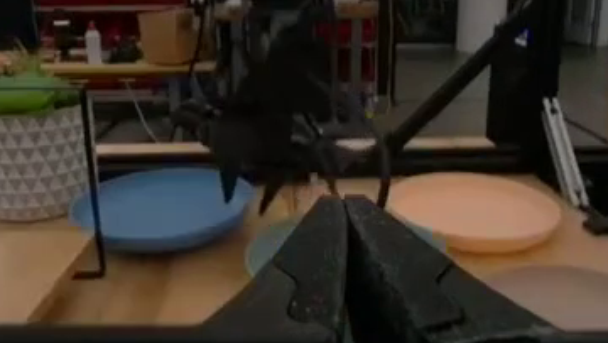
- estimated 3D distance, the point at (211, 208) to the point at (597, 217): 44 centimeters
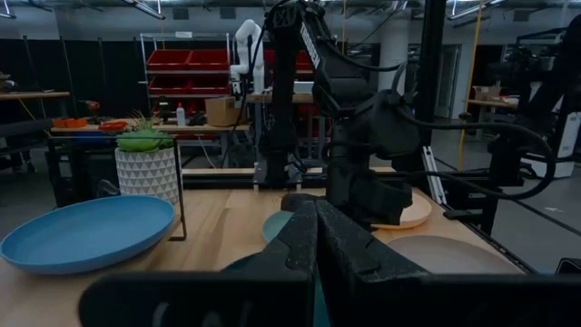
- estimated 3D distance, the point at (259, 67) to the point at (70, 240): 237 centimeters
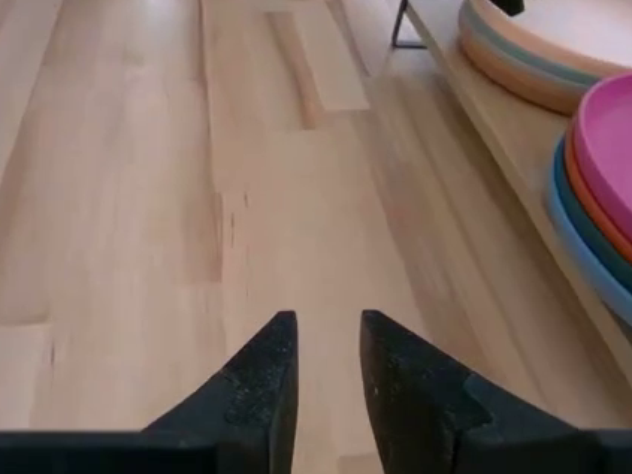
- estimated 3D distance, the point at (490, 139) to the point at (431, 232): 7 centimeters
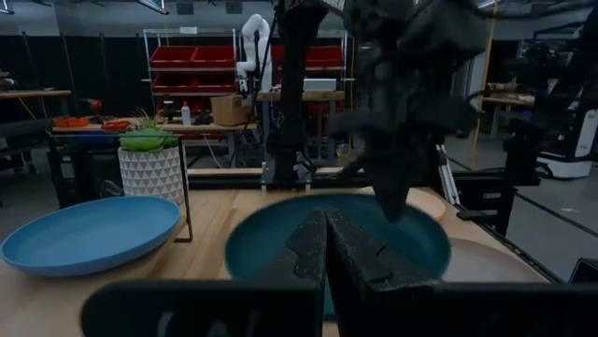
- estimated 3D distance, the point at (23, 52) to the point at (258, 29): 347 centimeters
